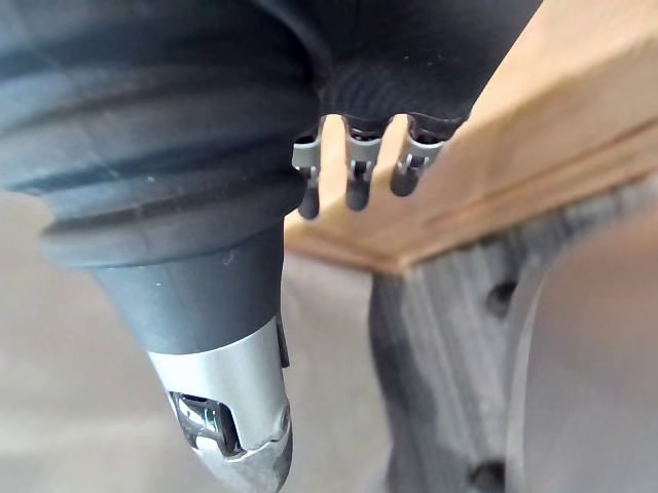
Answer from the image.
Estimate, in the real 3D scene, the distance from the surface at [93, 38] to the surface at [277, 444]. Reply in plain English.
Straight-line distance, the surface at [93, 38] to the surface at [277, 444]: 3.0 inches.
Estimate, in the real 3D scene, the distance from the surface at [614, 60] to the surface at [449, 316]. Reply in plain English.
Straight-line distance, the surface at [614, 60] to the surface at [449, 316]: 18.5 inches.
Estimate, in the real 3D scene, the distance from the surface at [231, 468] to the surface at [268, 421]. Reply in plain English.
Straight-line distance, the surface at [231, 468] to the surface at [268, 421]: 0.5 inches.
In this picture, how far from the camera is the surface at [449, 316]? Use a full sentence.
Along the camera's viewing axis, the surface at [449, 316] is 22.2 inches out.
